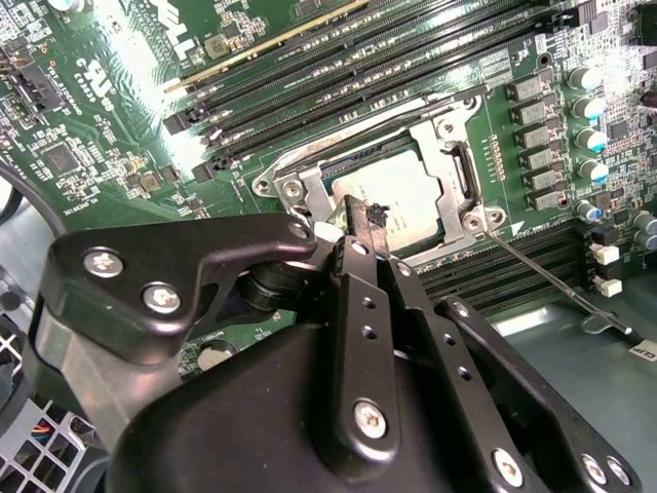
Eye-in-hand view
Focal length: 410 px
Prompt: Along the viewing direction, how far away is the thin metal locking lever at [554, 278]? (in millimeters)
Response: 161

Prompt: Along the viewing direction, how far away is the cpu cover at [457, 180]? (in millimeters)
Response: 177

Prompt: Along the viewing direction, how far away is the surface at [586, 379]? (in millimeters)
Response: 181

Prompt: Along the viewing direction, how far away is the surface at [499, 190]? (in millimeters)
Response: 185

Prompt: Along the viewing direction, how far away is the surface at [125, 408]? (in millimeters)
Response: 62

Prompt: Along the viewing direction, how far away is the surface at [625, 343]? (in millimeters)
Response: 188

